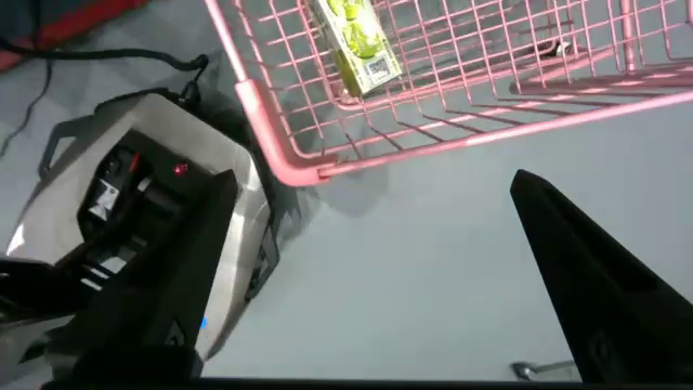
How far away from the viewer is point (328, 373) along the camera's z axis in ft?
3.88

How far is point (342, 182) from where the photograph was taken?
935 mm

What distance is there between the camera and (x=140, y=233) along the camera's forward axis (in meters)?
0.82

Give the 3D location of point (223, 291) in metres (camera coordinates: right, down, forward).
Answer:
(-0.255, 0.203, 0.748)

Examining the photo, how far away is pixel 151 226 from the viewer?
820mm

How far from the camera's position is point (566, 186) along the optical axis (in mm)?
890

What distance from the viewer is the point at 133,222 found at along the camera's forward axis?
0.81 metres

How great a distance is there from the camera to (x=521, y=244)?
949 millimetres

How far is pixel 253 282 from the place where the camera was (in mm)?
808

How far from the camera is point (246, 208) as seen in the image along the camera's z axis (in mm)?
733
